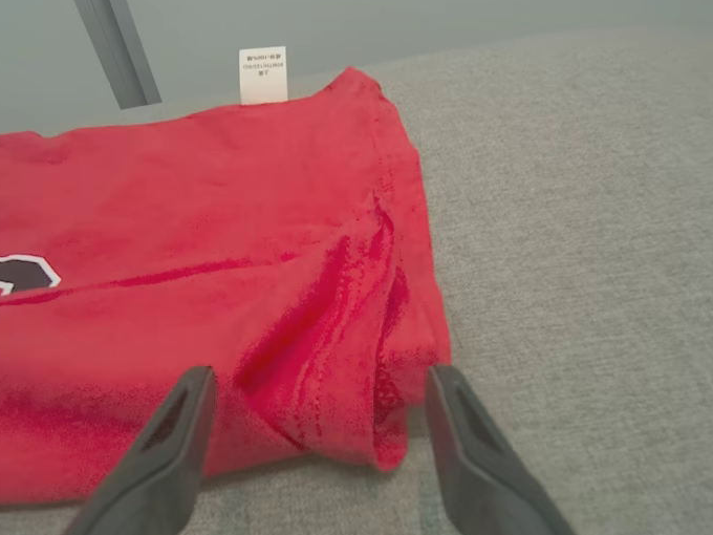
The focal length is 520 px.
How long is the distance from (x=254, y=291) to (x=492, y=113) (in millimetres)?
166

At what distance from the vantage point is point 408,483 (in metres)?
0.119

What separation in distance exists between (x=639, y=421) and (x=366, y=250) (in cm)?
8.1

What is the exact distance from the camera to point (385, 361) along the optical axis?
12.3cm

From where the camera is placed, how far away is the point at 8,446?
0.123 metres

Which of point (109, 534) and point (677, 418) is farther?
point (677, 418)

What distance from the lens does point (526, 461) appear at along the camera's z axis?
122 mm

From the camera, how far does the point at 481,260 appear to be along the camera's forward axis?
0.178m

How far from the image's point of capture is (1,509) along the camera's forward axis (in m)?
0.121

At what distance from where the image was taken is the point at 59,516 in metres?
0.118

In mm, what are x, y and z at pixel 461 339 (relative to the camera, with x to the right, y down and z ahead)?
(30, 21, 151)

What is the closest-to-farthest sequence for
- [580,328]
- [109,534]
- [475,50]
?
[109,534]
[580,328]
[475,50]

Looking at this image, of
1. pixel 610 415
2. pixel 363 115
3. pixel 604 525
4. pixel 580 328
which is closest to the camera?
pixel 604 525

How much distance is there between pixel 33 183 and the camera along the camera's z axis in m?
0.241

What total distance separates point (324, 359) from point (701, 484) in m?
0.091

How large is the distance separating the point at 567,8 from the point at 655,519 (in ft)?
2.046

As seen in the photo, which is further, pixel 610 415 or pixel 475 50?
pixel 475 50

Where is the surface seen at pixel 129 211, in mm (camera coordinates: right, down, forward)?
(-97, -24, 219)

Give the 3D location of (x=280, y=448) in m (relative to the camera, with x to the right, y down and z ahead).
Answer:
(-0.018, 0.044, 0.120)

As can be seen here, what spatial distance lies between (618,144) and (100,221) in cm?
22.0

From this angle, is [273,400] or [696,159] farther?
[696,159]

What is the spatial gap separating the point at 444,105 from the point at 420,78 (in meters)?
0.053

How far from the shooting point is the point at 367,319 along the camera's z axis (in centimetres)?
12.5
